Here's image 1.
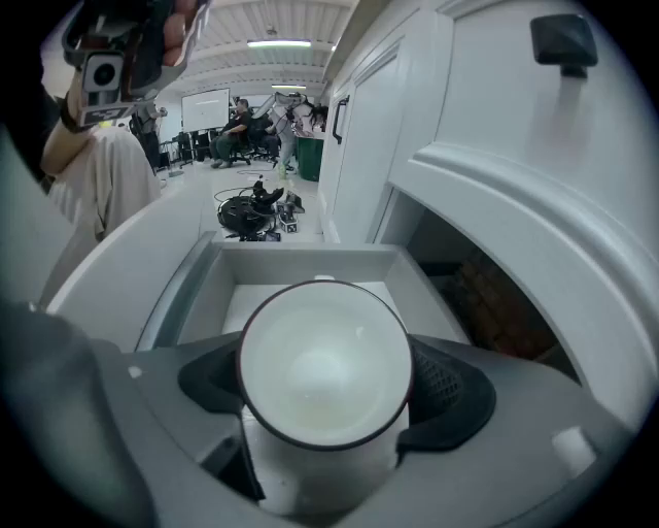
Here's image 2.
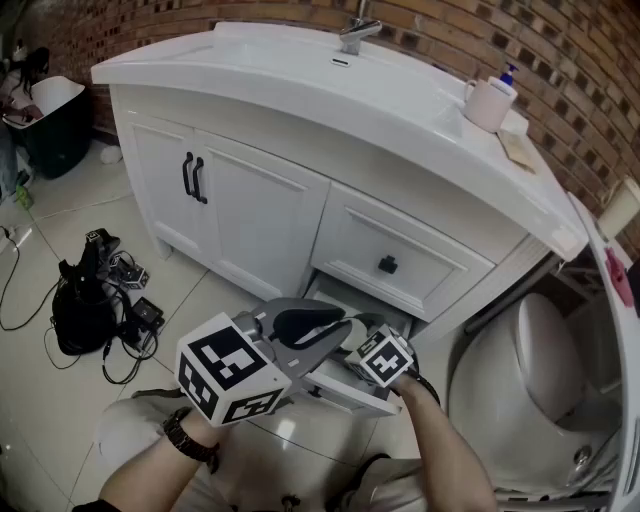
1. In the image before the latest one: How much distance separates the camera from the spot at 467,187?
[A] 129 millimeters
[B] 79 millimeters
B
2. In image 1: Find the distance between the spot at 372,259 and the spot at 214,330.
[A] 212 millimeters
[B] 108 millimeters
A
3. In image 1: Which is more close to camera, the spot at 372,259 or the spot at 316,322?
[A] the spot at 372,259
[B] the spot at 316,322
B
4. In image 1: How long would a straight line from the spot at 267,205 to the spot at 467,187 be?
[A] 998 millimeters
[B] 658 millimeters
A
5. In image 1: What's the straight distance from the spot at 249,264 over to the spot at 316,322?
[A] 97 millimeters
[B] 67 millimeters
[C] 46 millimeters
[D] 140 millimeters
D
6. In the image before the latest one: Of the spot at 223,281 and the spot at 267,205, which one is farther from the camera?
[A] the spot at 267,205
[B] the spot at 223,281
A
